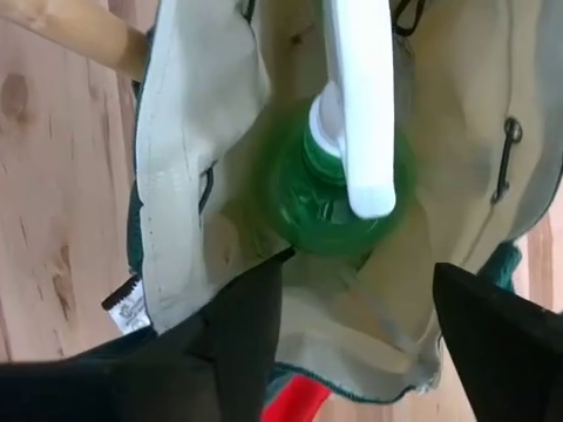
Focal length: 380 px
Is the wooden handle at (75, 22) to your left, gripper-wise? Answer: yes
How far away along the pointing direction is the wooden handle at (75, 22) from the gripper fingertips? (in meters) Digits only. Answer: 0.023
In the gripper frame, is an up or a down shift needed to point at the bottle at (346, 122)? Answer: up
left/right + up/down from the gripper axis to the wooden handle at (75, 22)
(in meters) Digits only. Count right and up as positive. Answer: [-0.082, 0.068]
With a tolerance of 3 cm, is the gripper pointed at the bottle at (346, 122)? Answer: no
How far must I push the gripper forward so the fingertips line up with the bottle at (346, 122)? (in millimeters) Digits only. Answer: 9
